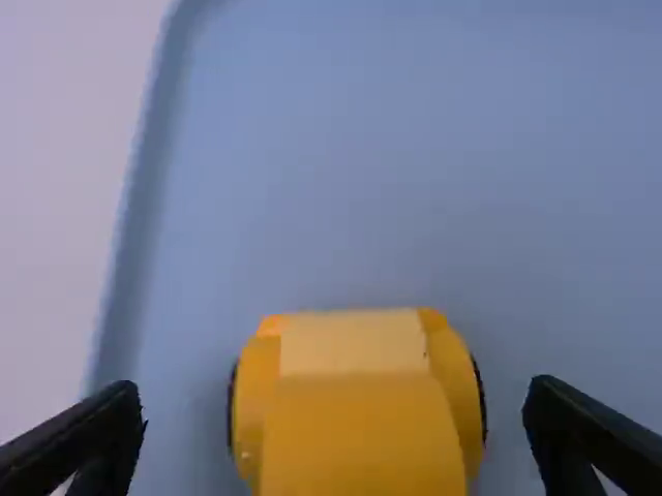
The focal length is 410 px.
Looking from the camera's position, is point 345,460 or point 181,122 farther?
point 181,122

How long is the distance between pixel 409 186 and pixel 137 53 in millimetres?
121

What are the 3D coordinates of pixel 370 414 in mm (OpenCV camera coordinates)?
(7, 30, 75)

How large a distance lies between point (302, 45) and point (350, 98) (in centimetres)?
3.0

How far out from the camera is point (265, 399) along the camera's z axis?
86 mm

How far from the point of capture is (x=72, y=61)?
0.529 feet

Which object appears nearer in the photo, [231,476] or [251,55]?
[231,476]

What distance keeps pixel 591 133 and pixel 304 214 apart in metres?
0.10

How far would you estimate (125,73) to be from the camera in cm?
15.8

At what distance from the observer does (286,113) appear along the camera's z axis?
14.4 centimetres

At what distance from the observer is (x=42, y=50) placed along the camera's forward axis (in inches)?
6.45

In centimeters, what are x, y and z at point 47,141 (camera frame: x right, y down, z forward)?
(-10.8, -4.2, 15.1)

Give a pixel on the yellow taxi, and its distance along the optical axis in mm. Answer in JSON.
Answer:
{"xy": [357, 414], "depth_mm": 75}

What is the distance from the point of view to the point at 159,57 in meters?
0.16

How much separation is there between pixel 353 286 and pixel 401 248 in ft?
0.06

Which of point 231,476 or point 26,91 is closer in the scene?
point 231,476

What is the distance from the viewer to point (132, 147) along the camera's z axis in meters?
0.15

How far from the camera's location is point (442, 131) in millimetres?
139
